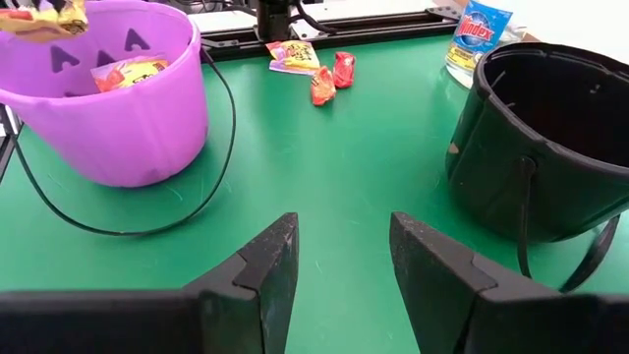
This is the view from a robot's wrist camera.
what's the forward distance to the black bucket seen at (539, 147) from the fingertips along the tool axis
about 0.122 m

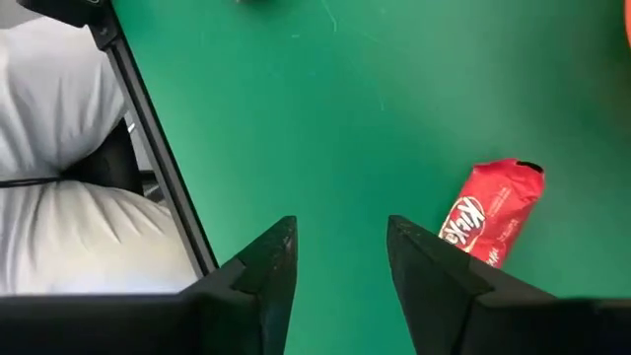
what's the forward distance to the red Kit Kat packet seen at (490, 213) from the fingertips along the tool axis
about 0.043 m

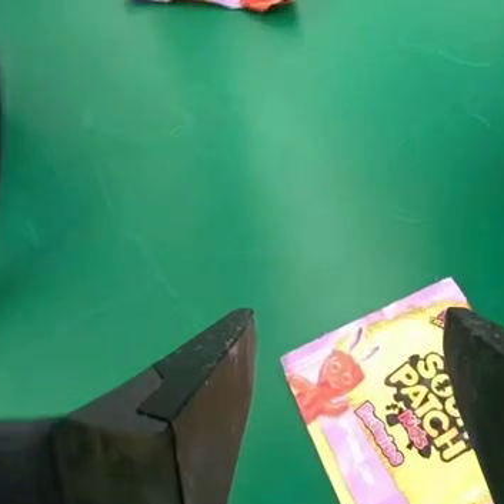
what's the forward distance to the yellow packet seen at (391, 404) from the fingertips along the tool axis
about 0.051 m

